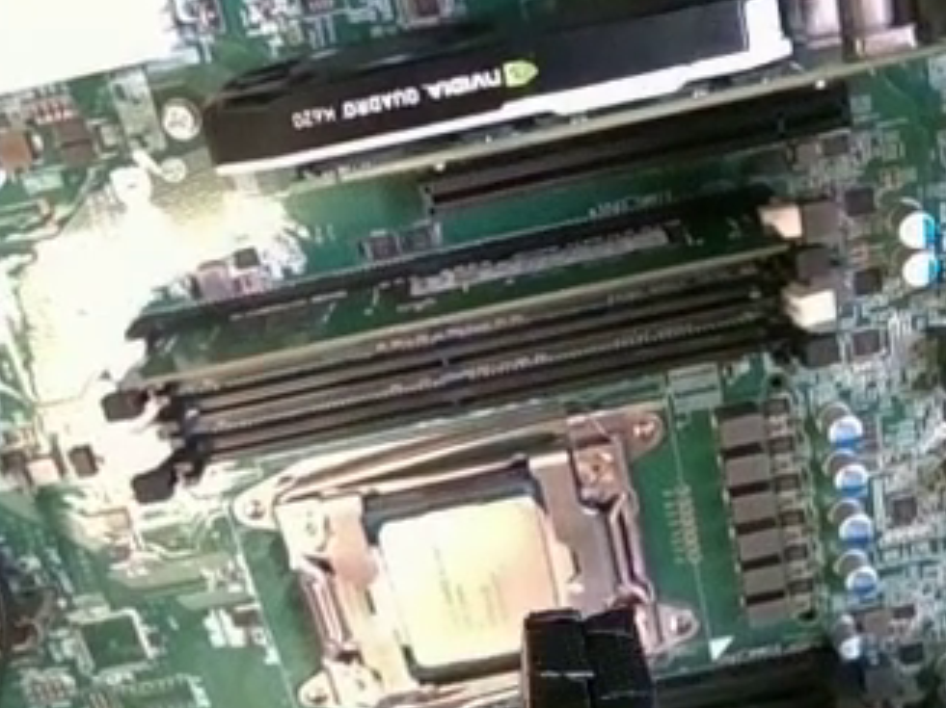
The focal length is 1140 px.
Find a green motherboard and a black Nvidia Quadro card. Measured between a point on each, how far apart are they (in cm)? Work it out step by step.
Green motherboard: pixel (542, 394), depth ≈ 26.1 cm
Black Nvidia Quadro card: pixel (646, 44), depth ≈ 16.6 cm
Offset in the image plane ≈ 5.8 cm
Depth offset = 26.1 − 16.6 = 9.5 cm
Straight-line distance = √(offset in the image plane² + depth offset²) = √(5.8² + 9.5²) = 11.1 cm
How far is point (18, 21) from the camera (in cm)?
22.0
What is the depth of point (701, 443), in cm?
26.9
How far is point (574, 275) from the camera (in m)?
0.225
